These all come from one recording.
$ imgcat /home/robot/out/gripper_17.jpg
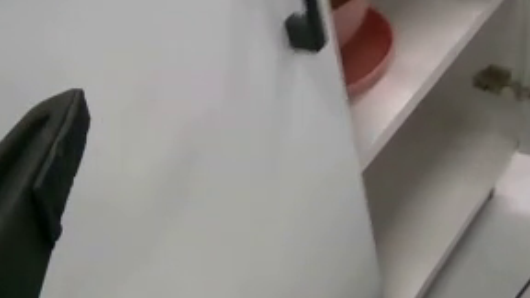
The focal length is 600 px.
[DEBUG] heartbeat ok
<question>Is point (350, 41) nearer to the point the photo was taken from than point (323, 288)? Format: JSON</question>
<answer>{"result": false}</answer>
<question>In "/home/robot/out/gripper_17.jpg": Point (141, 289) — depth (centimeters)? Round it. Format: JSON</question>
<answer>{"result_cm": 29}</answer>
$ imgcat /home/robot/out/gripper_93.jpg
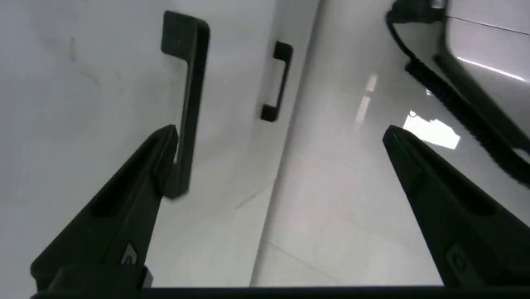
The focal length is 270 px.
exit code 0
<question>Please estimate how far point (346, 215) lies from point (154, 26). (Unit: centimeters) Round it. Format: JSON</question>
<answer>{"result_cm": 47}</answer>
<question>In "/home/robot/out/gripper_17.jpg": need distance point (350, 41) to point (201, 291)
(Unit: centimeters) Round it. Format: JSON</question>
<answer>{"result_cm": 32}</answer>
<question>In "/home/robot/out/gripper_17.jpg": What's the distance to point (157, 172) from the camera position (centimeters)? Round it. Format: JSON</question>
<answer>{"result_cm": 28}</answer>
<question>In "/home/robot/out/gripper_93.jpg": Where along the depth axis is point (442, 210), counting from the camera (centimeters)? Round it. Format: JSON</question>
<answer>{"result_cm": 9}</answer>
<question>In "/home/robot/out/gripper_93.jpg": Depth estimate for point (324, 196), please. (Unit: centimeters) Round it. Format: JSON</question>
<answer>{"result_cm": 54}</answer>
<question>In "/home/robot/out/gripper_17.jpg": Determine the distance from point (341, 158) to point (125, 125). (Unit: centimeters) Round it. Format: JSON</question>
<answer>{"result_cm": 19}</answer>
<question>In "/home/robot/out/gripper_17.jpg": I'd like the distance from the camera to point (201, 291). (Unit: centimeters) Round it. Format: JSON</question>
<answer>{"result_cm": 33}</answer>
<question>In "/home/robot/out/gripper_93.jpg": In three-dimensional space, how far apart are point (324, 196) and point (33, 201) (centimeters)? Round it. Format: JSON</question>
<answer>{"result_cm": 47}</answer>
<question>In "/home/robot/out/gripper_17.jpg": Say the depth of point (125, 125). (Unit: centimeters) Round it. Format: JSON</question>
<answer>{"result_cm": 26}</answer>
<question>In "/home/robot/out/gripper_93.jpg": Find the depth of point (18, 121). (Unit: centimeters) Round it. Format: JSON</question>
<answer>{"result_cm": 12}</answer>
